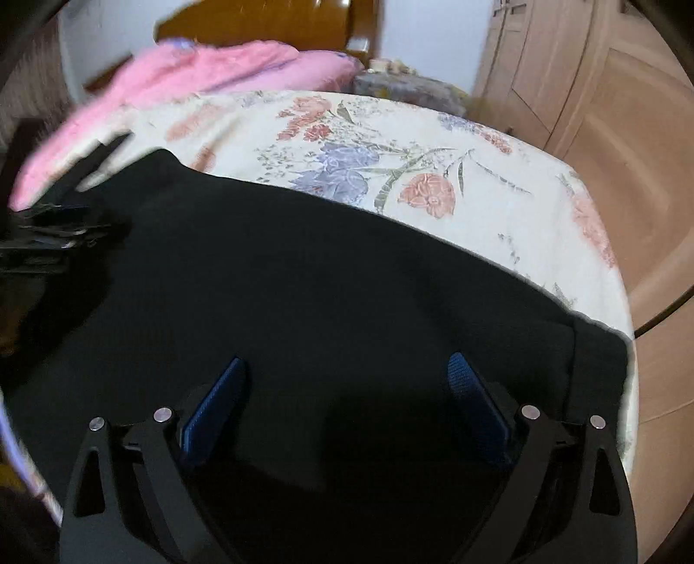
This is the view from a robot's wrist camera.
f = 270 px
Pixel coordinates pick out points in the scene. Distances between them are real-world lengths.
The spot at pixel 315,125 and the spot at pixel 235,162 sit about 93 mm from each other.
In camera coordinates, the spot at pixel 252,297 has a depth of 114 mm.
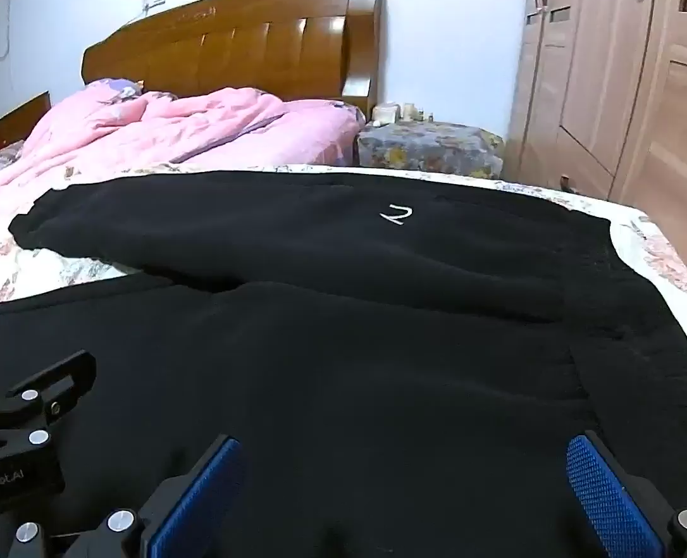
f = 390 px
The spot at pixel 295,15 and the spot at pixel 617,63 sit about 1383 mm from each other.
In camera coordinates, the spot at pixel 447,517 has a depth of 138 mm.
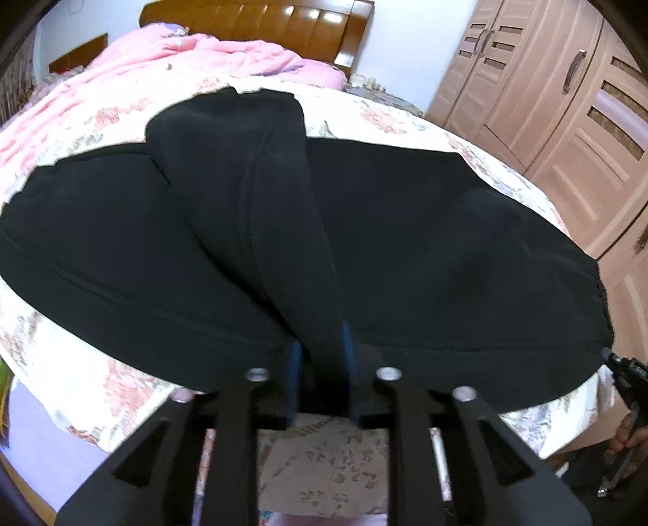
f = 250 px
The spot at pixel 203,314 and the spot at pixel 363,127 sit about 328 mm from each other.
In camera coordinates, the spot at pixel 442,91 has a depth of 1185 mm.
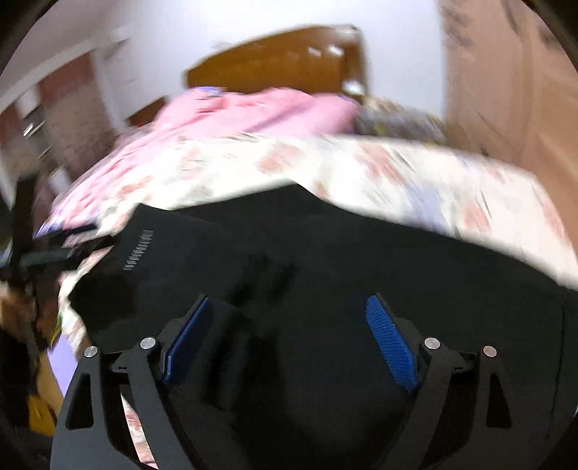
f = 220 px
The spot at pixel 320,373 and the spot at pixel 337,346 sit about 22 mm from each other.
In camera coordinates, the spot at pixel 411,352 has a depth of 63 mm.
